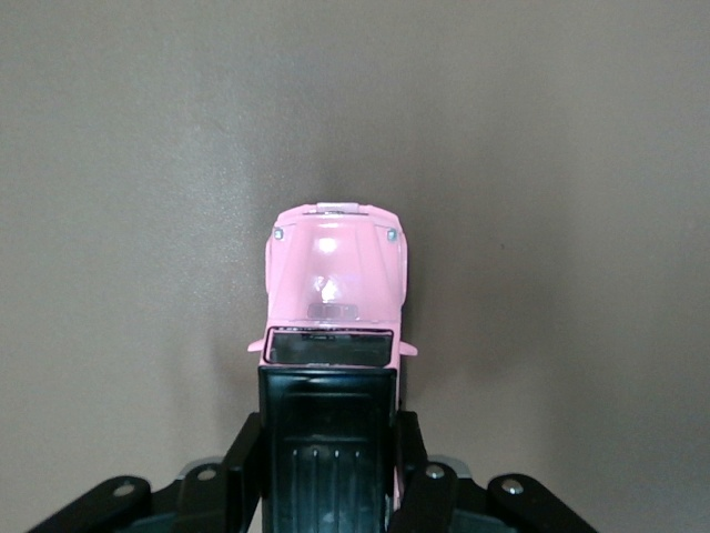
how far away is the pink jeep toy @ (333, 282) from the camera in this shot About 13.4 cm
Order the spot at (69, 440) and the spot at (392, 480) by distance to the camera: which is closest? The spot at (392, 480)
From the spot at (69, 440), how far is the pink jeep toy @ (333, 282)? About 13.8 cm
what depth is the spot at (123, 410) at About 17.7 cm
